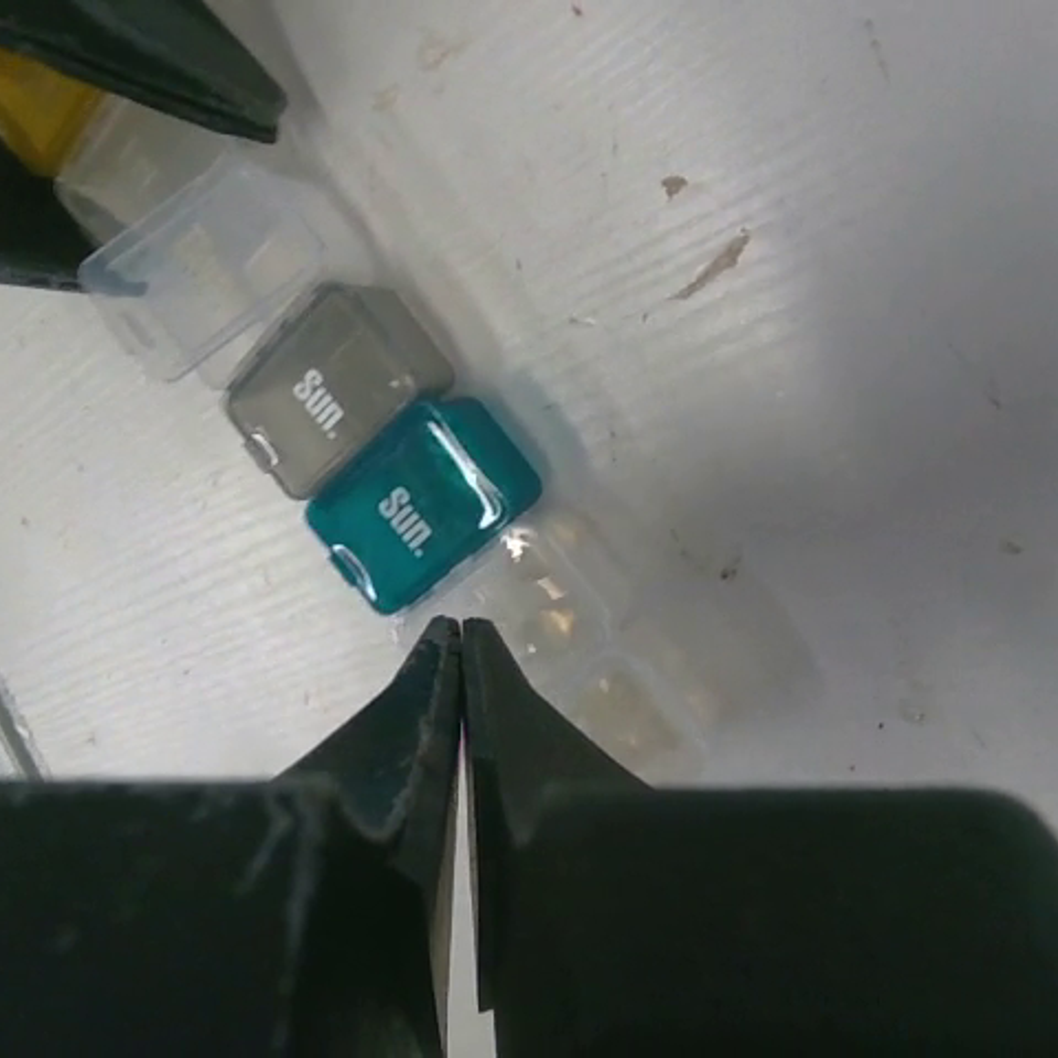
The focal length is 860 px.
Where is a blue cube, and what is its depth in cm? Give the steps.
Position in the image: (426, 503)
Opposite edges: (340, 569), (503, 427)
Size in the image = sqrt((503 - 340)^2 + (569 - 427)^2) = 216 px
Real size: about 4.3 cm
Distance = focal length * real size / size in the image = 860 * 4.3 / 216 = 17.1 cm
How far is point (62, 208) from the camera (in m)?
0.179
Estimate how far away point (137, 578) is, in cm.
22.6
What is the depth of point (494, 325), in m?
0.172
